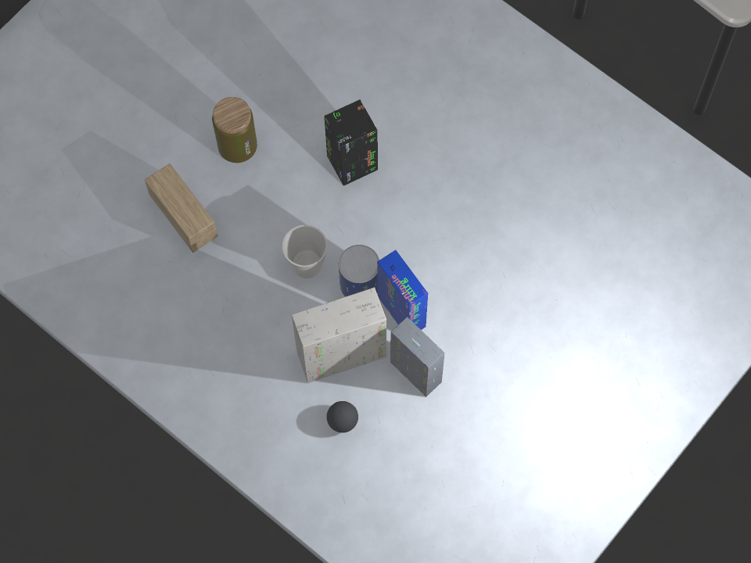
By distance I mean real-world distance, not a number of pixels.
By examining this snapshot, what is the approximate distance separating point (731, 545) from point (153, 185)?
4.986 ft

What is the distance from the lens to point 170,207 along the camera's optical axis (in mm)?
3258

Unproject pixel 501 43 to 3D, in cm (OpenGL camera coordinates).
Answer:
(24.6, 46.4, -345.6)

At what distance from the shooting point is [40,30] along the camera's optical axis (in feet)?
11.385

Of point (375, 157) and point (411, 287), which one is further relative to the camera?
point (375, 157)

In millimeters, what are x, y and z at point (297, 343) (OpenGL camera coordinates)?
(-137, -110, -3132)

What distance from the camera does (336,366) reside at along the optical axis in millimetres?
3180

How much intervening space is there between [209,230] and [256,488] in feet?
1.591

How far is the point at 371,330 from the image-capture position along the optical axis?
3062mm

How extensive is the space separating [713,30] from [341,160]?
1.432m

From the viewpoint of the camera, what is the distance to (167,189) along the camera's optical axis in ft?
10.732

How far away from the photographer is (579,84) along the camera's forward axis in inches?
134.81

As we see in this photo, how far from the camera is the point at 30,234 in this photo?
3.319m

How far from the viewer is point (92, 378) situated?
4003 millimetres

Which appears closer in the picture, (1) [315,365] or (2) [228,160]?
(1) [315,365]

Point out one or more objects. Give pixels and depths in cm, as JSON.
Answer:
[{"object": "box", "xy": [351, 142], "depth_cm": 319.2}, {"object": "cup", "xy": [305, 250], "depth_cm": 330.1}]

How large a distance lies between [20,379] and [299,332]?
119.0 cm
